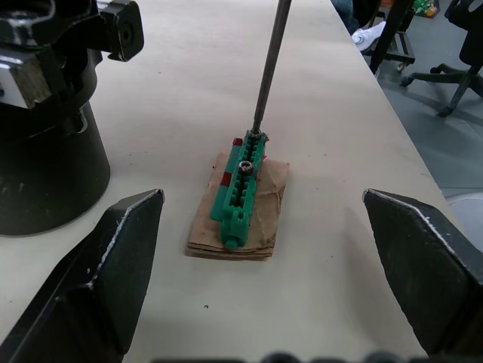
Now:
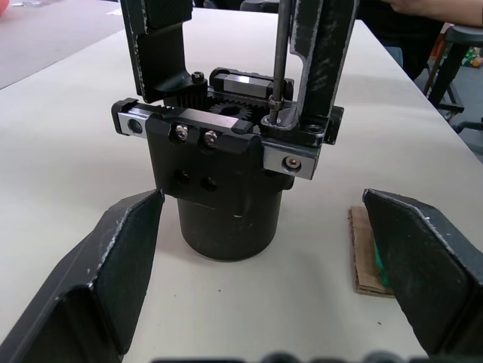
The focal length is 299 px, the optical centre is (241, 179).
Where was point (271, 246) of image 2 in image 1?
[95, 212]
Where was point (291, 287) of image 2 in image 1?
hidden
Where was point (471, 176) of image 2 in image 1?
[377, 116]
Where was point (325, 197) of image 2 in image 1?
[192, 145]
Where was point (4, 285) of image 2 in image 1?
out of view
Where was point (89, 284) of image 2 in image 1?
on the gripper
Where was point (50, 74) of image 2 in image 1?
out of view
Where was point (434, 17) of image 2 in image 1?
out of view
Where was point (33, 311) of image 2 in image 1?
on the gripper
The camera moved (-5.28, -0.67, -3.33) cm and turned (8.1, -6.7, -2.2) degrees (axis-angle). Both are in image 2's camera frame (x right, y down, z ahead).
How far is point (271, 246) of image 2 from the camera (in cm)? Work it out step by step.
In image 1: (95, 212)
Lens distortion: small
Corrected for the turn = (95, 212) rotated by (-8.1, 6.7, 2.2) degrees = (131, 248)
Shift in x = 131 - 271 = -140 px
Pixels from centre = 131 - 241 = -110 px
Depth = (focal length * move right - pixels from centre * move ahead) / shift = (299 * (-5.28) - (-110) * (-3.33)) / (-140) = (-1578.72 - 366.3) / (-140) = -1945.02 / (-140) = 13.9 cm
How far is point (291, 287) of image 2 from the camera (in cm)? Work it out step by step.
In image 1: hidden, so can't triangulate
Estimated depth: about 12.1 cm
